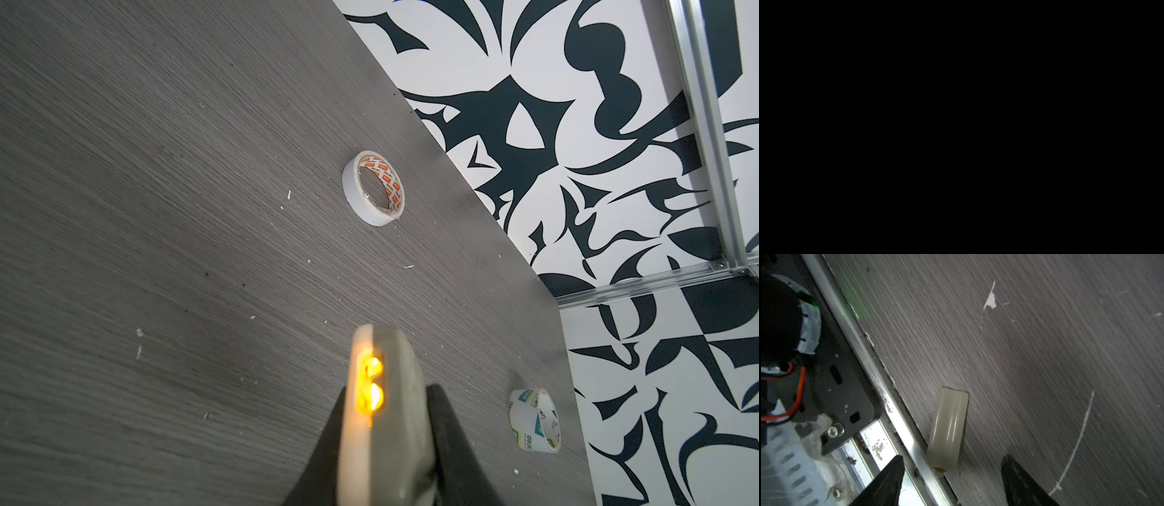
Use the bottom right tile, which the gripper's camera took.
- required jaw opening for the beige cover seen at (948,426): 26 mm
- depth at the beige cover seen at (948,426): 111 mm
